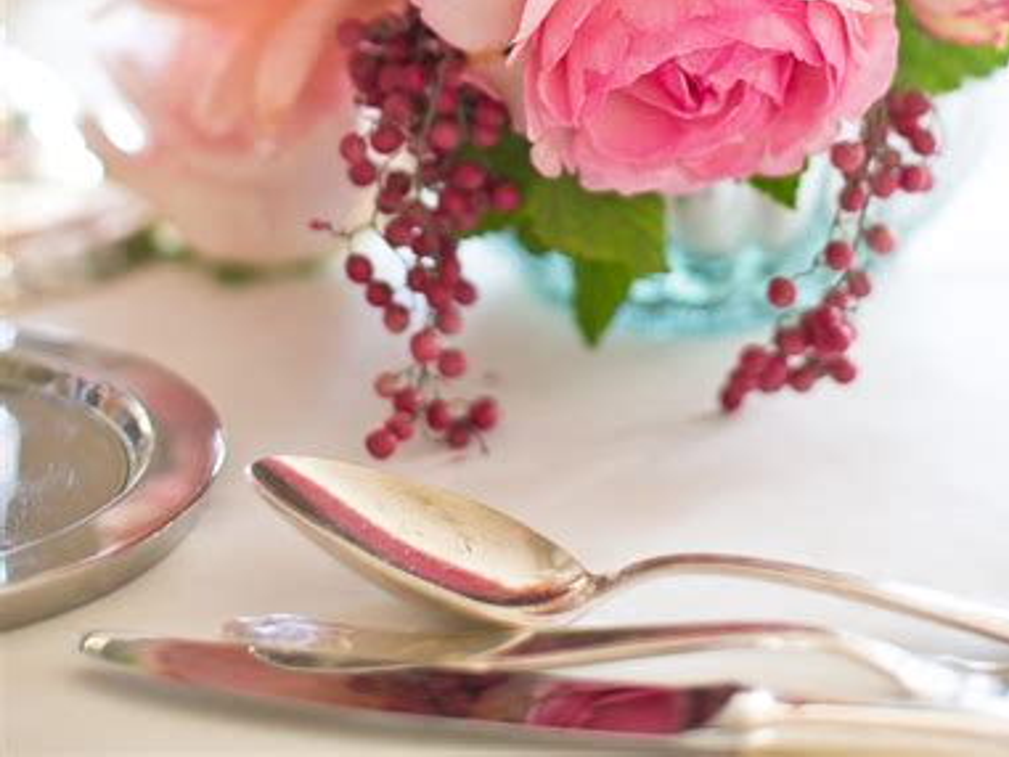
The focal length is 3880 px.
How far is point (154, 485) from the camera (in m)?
0.773
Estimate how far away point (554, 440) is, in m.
0.828
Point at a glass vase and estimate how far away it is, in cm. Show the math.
Pixel: (758, 242)
Opposite edges: (557, 300), (981, 146)
Size in pixels = sqrt((981 - 557)^2 + (300 - 146)^2) = 451 px
Real size ≈ 10.1 cm
Depth = focal length * real size / size in pixels = 3880 * 10.1 / 451 = 86.9 cm
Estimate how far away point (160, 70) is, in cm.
89.3
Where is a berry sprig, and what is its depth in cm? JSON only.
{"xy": [422, 205], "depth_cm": 80.6}
